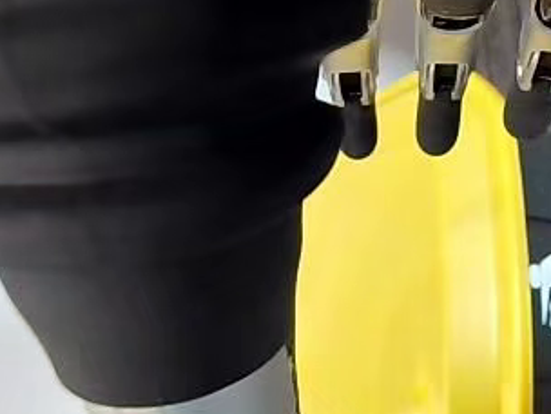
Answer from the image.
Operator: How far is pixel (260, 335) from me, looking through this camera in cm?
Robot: 6.8 cm
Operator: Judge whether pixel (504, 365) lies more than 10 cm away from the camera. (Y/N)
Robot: Y
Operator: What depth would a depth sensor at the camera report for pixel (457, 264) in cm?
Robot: 30.1 cm
